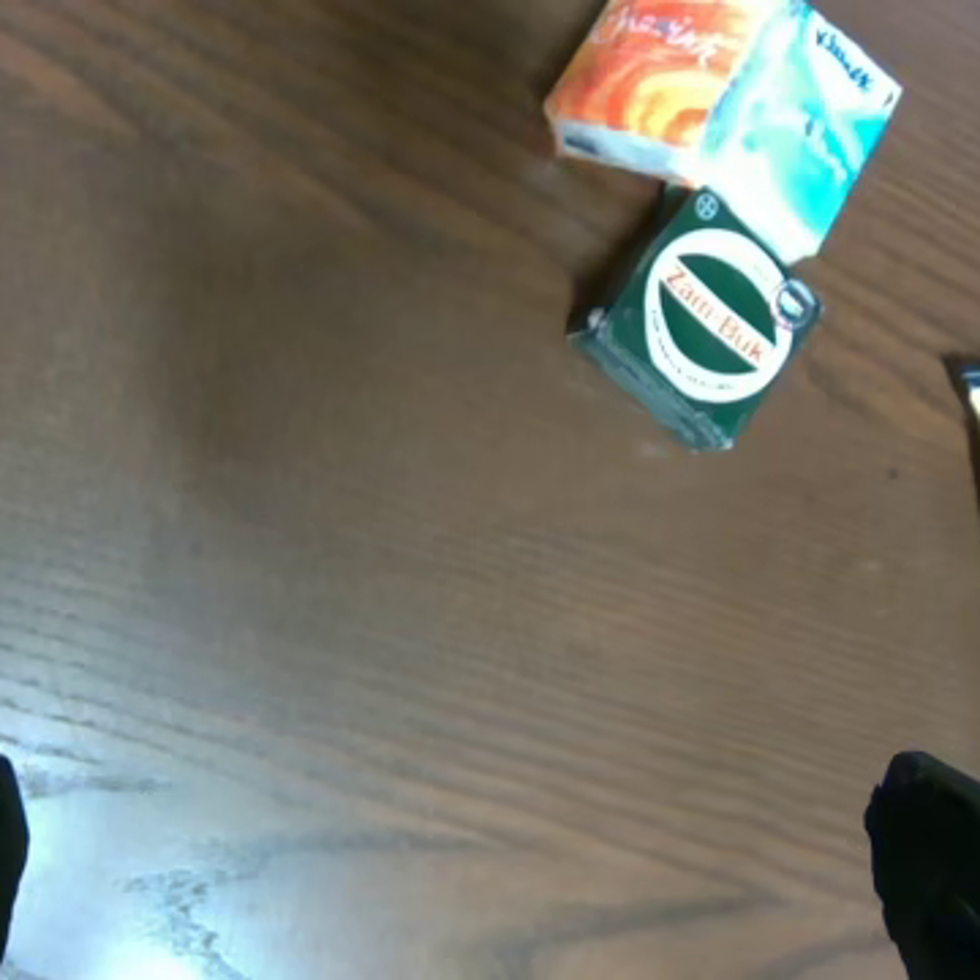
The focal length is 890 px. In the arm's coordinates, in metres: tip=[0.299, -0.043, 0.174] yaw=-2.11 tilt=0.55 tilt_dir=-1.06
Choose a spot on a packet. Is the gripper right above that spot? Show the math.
Packet: at (700, 328)
Where the gripper would land: (260, 610)
Error right in the image ≈ 0.137 m
Error up in the image ≈ 0.091 m
Image right, in the arm's axes = (cos(yaw), sin(yaw)) = (cos(-2.11), sin(-2.11)) = (-0.513, -0.858)
Image up, in the arm's axes = (-sin(yaw), cos(yaw)) = (0.858, -0.513)
Move = error right * image right + error up * image up = 0.137 * (-0.513, -0.858) + 0.091 * (0.858, -0.513) = (0.008, -0.164) m
Goal = tip + move = (0.299, -0.043) + (0.008, -0.164) = (0.307, -0.207) m
Length of the move = sqrt(0.008^2 + (-0.164)^2) = 0.164 m
Lined up (within 0.02 m)? 0.164 >= 0.02, so no
